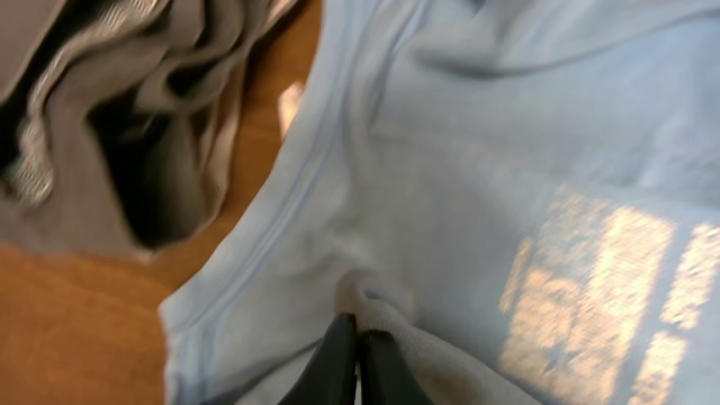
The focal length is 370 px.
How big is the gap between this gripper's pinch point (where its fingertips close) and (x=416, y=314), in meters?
0.088

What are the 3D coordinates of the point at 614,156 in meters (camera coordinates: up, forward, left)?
(0.020, 0.156, -0.109)

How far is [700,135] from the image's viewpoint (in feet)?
0.494

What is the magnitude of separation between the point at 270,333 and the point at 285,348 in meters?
0.010

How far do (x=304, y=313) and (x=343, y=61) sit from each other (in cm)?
12.4

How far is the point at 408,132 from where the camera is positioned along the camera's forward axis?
0.169m

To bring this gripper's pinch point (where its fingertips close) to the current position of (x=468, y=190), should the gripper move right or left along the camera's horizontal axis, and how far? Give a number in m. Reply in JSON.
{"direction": "right", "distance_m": 0.050}

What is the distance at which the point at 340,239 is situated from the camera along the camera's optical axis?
179 mm

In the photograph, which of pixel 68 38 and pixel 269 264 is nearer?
pixel 68 38

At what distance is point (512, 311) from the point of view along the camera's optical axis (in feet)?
0.542

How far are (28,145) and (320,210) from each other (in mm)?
111

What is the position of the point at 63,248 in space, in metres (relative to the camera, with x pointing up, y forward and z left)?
(-0.016, 0.129, 0.107)

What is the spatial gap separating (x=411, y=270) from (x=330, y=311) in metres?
0.046

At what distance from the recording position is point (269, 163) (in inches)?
7.09

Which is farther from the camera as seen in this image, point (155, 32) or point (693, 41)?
point (693, 41)

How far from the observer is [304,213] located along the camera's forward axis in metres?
0.180

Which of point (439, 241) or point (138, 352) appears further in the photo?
point (138, 352)

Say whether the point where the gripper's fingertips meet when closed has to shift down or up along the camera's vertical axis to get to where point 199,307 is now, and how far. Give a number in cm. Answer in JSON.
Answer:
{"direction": "down", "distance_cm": 2.0}

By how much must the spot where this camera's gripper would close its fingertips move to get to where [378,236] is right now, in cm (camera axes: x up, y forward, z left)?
(1.8, 8.0, -0.9)

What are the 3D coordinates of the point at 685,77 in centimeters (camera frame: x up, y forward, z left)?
(5.3, 15.0, -13.5)

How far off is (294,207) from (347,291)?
4.9 centimetres

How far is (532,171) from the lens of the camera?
16.1 centimetres

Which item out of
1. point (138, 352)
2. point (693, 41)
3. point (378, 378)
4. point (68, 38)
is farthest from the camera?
point (138, 352)

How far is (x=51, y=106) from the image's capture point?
0.367ft

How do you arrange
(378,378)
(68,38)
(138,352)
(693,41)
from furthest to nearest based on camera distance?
1. (138,352)
2. (693,41)
3. (68,38)
4. (378,378)

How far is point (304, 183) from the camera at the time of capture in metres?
0.178

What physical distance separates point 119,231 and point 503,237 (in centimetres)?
14.8
